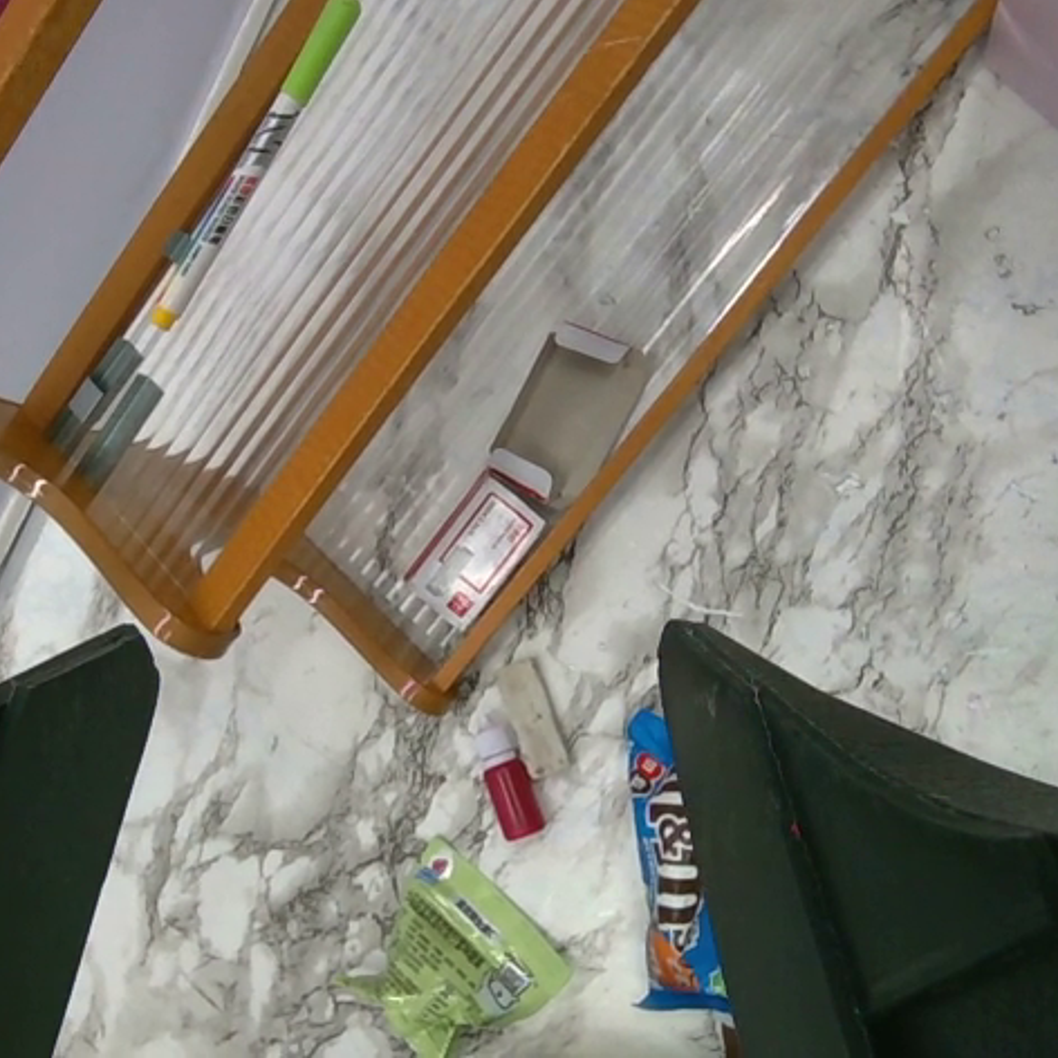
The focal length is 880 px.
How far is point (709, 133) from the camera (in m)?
0.424
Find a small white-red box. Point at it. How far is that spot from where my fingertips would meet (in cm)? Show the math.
Where the fingertips would meet: at (404, 641), depth: about 14.9 cm
Small white-red box: at (487, 536), depth: about 42.1 cm
Ahead = object depth - fingertip depth = 42.1 - 14.9 = 27.2 cm
Right of the fingertips: about 2.6 cm
Down from the fingertips: about -1.6 cm
Total distance = sqrt(ahead^2 + right^2 + down^2) = sqrt(27.2^2 + 2.6^2 + (-1.6)^2) = 27.4 cm
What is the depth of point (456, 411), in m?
0.461
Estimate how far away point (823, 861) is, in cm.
8.7
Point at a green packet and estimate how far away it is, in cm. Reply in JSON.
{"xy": [471, 962], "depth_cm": 40.7}
